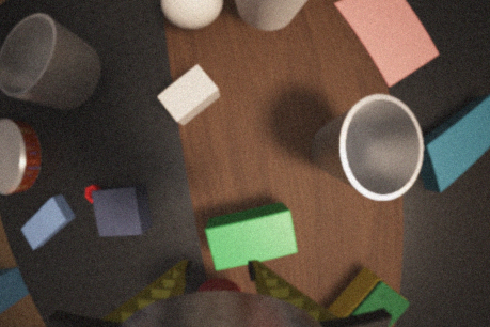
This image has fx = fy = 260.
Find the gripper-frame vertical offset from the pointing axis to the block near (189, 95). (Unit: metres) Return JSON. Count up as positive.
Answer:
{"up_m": 0.11}
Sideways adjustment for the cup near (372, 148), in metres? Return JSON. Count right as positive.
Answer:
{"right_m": 0.13}
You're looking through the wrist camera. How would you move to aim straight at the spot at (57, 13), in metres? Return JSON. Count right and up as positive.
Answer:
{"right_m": -0.20, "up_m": 0.24}
